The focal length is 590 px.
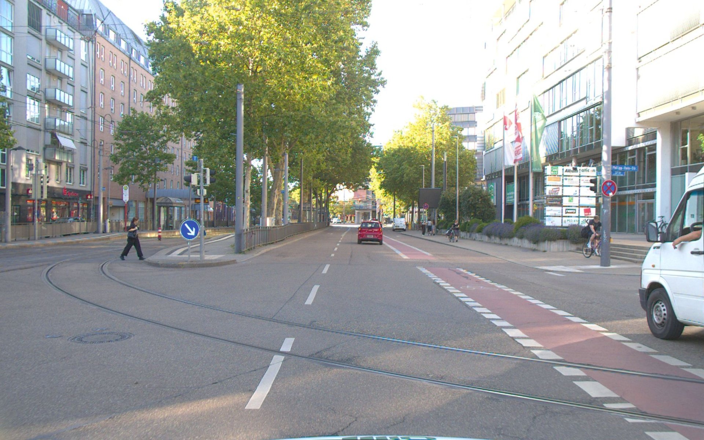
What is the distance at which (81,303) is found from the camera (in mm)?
10712

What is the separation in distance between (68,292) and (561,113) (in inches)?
1798

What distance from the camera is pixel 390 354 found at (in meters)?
6.85

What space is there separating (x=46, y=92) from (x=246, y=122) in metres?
41.4

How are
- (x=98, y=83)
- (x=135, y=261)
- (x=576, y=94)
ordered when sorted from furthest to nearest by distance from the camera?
1. (x=98, y=83)
2. (x=576, y=94)
3. (x=135, y=261)

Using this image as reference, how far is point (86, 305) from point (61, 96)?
56.3 m

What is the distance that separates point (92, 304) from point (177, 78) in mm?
16951

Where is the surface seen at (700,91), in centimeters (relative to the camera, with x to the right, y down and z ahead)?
(1745, -606, 3019)

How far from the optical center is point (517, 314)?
9797mm

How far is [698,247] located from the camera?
24.3ft

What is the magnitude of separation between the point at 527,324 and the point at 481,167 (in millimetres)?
71853

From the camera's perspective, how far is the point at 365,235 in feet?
121

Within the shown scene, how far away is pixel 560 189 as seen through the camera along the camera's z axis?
3043 centimetres

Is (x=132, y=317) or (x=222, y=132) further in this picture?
(x=222, y=132)

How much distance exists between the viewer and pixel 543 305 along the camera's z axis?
11209 millimetres

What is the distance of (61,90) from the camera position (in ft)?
195

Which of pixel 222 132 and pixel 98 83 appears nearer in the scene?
pixel 222 132

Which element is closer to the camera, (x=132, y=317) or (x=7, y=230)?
(x=132, y=317)

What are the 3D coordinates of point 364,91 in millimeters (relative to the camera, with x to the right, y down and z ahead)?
(562, -10466, 51875)

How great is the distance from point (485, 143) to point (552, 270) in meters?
57.4

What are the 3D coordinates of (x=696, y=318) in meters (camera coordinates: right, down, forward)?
(4.28, 1.22, 7.47)

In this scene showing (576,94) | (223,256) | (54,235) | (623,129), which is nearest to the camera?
(223,256)

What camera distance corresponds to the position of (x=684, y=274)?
772 cm
